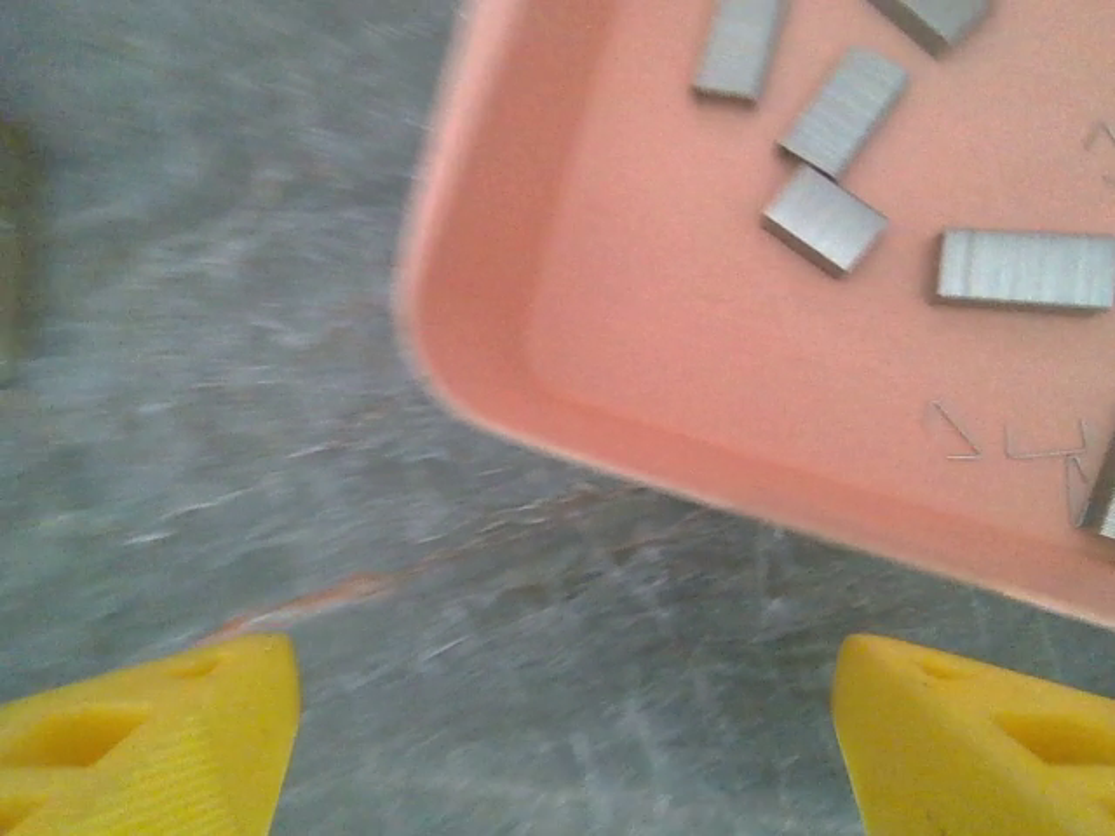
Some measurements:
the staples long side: 23mm
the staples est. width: 12mm
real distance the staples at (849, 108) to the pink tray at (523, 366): 77mm
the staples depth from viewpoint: 124mm
